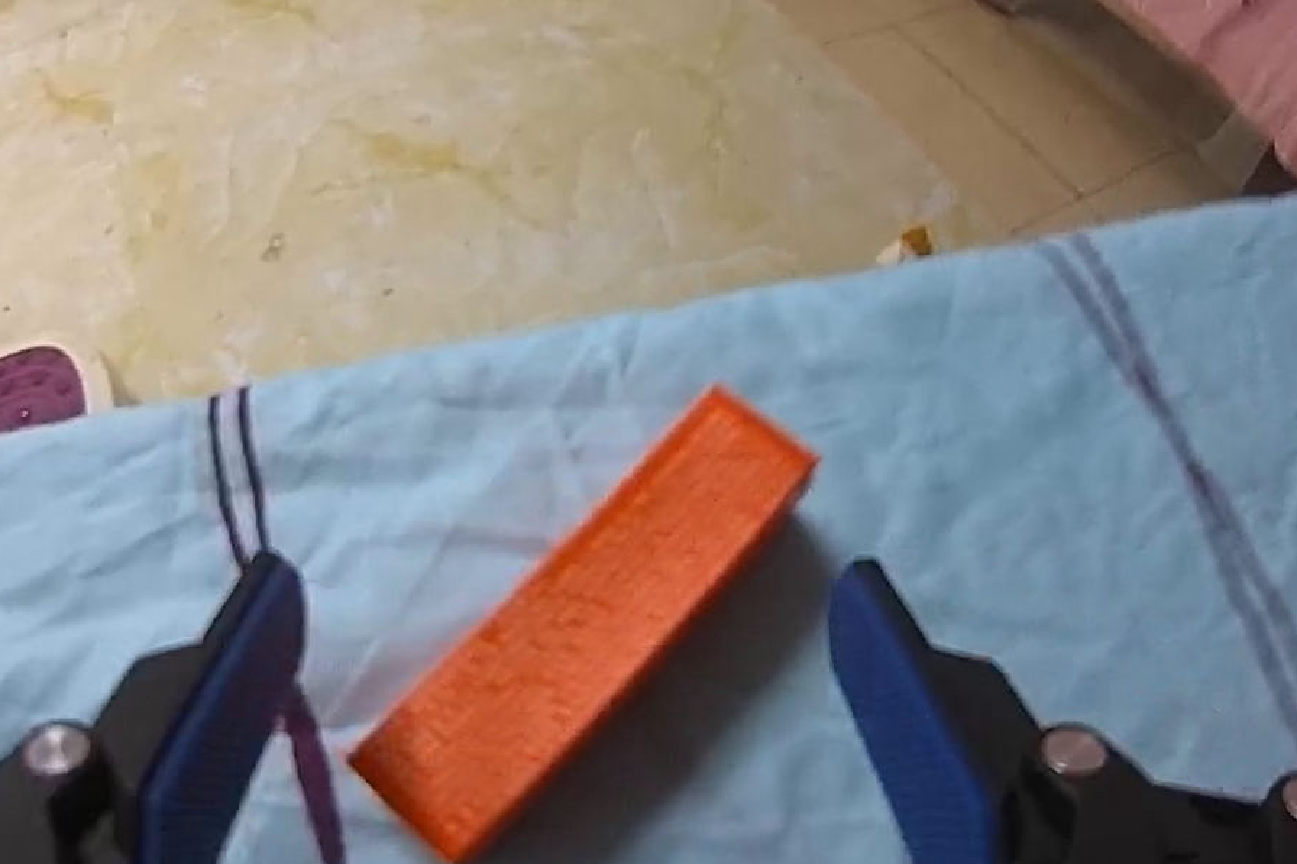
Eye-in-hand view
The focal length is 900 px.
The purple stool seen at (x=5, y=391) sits 103 cm from the camera.
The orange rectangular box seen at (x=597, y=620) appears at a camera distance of 13 cm.
